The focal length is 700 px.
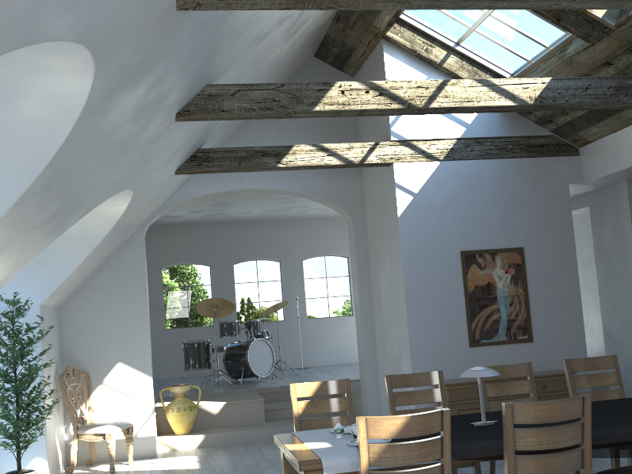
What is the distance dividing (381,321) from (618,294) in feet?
9.25

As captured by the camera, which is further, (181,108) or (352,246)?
(352,246)

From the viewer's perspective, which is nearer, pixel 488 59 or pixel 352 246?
pixel 488 59

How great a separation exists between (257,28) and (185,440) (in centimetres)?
517

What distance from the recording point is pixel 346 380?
5334mm

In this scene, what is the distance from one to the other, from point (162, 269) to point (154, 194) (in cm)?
636

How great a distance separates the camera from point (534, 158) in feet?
26.4

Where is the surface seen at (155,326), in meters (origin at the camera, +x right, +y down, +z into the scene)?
(-3.05, 1.71, 13.22)

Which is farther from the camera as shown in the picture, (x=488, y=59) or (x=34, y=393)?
(x=488, y=59)

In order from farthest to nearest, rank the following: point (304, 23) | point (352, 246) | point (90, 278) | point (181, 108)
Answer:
point (352, 246) → point (90, 278) → point (304, 23) → point (181, 108)

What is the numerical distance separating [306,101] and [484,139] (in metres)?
3.12

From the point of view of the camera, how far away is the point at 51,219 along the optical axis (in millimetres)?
4724

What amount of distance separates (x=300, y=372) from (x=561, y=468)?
9.26m

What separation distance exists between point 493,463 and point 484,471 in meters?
1.02

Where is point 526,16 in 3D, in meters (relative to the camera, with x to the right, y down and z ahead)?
(2.01, -2.12, 6.93)

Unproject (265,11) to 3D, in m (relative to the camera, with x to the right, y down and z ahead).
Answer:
(-0.37, -1.63, 5.14)

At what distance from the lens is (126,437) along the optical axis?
25.1ft

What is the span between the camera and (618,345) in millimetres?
8513

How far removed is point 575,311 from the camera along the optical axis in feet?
26.0

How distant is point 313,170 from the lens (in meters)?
8.86

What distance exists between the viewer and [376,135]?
8.29 metres

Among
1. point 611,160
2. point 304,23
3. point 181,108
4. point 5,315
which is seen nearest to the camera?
point 181,108

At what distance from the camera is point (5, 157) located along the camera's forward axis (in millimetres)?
3720
